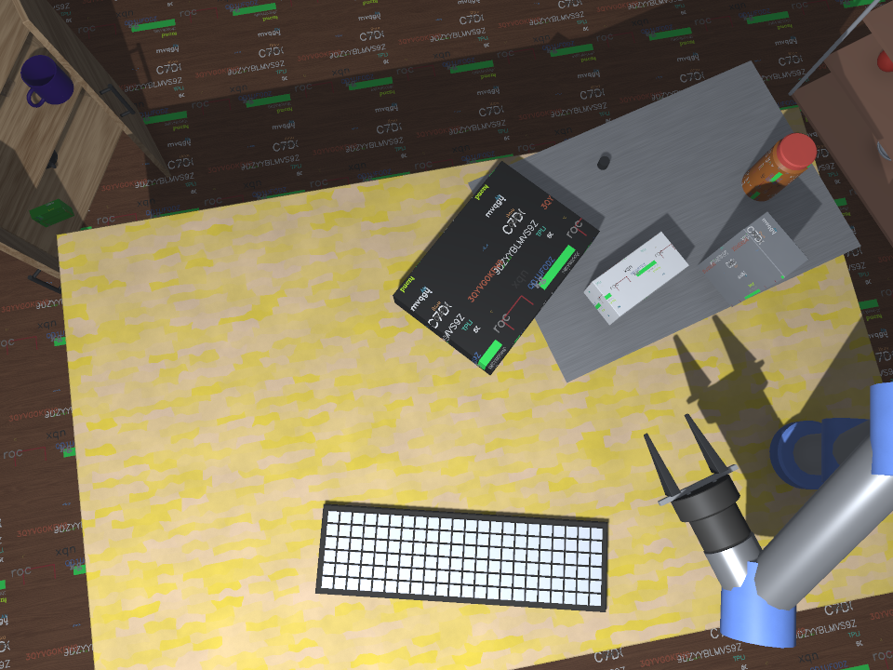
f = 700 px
What's the camera's distance to point (x=676, y=448)? Reply in plain English. It's 110.5 cm away.
Say the depth of the keyboard at (x=462, y=557). Reply in plain English. That's 105.8 cm.
From the camera's point of view, is the jar at (x=779, y=167) more than 70 cm away? yes
When you look at this picture and think about how far things are from the camera, which would you say is nearer, the box at (x=495, y=267) or point (x=832, y=127)? Reply in plain English. The box at (x=495, y=267) sits closer.
How much distance separates the camera from point (x=247, y=165)? Reply in plain English. Close to 212.6 cm.
